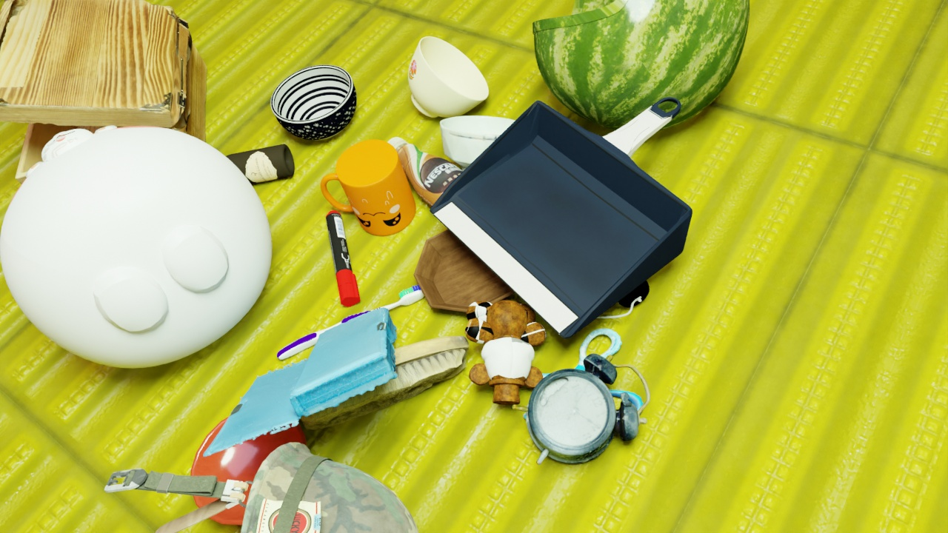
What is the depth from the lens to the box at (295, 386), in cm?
66.6
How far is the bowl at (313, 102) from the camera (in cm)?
98.0
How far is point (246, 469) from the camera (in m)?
0.678
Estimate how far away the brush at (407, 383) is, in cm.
71.5
